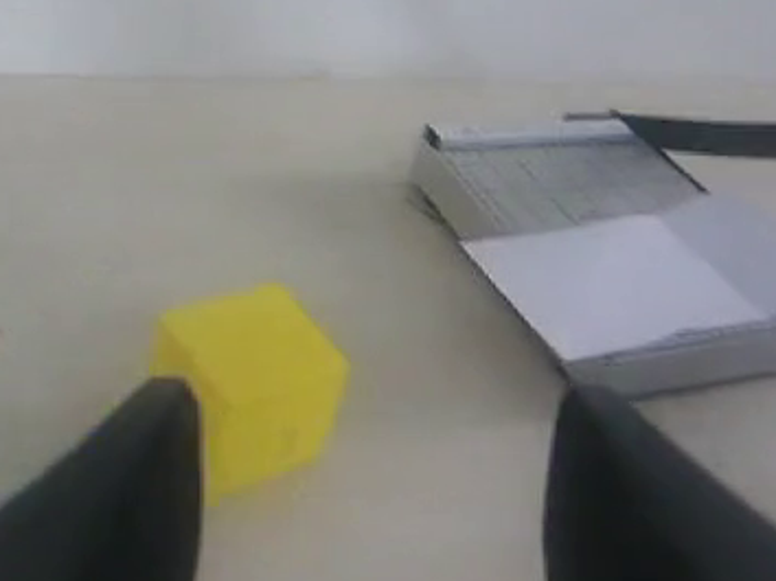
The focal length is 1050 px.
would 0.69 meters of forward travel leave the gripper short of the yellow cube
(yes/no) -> no
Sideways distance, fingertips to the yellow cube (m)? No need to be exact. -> left: 0.05 meters
